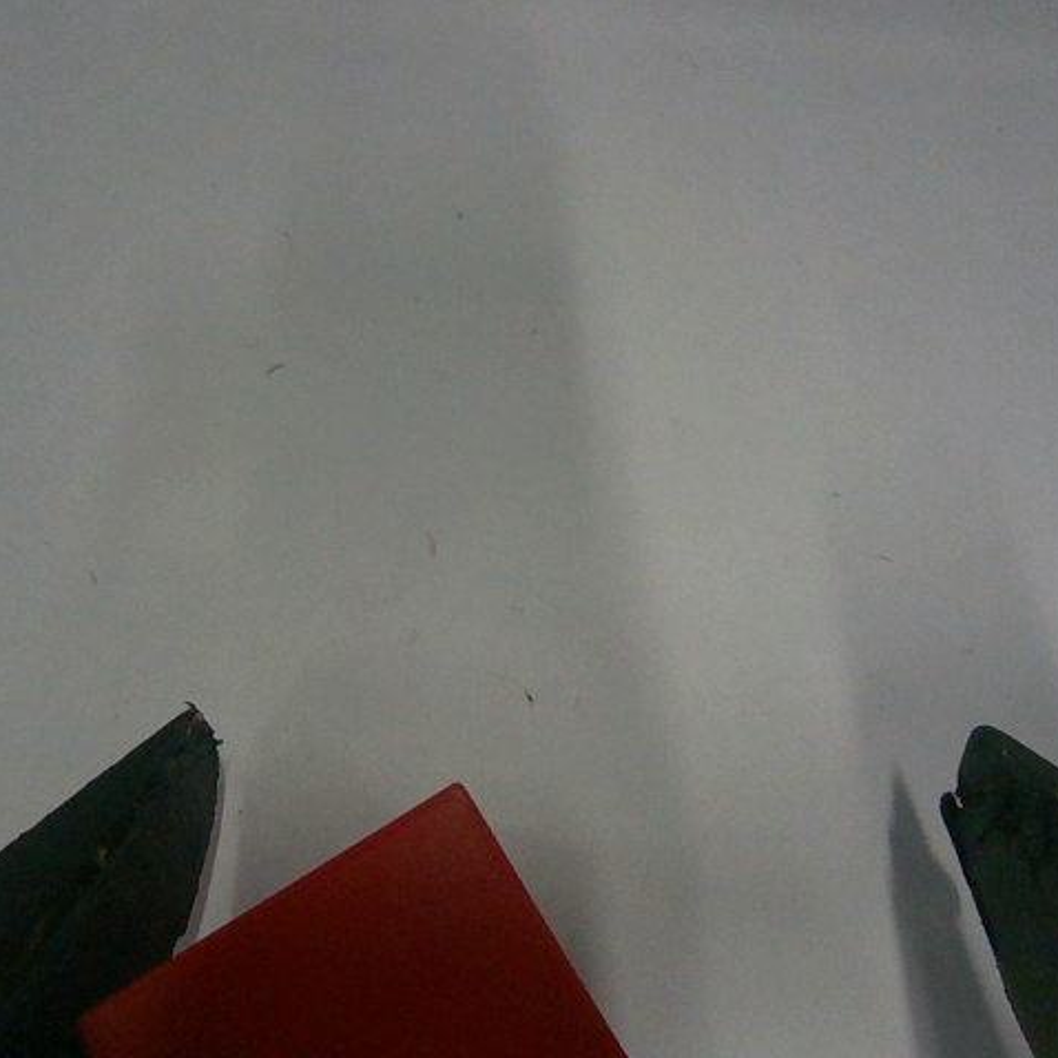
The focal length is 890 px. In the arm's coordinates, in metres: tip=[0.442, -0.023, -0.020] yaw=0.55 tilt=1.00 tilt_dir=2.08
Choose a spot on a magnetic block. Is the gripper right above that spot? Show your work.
Magnetic block: pixel (370, 955)
Spot straight below the gripper: (573, 769)
Gap right in the image ≈ -0.021 m
Gap up in the image ≈ -0.023 m
Image right, in the arm's axes = (cos(yaw), sin(yaw)) = (cos(0.55), sin(0.55)) = (0.853, 0.523)
Image up, in the arm's axes = (-sin(yaw), cos(yaw)) = (-0.523, 0.853)
Move = gap right × image right + gap up × image up = -0.021 × (0.853, 0.523) + (-0.023) × (-0.523, 0.853) = (-0.006, -0.031) m
Target = tip + move = (0.442, -0.023) + (-0.006, -0.031) = (0.436, -0.054) m
Length of the move = √((-0.006)² + (-0.031)²) = 0.032 m
Lined up (within 0.02 m)? 0.032 ≥ 0.02, so no
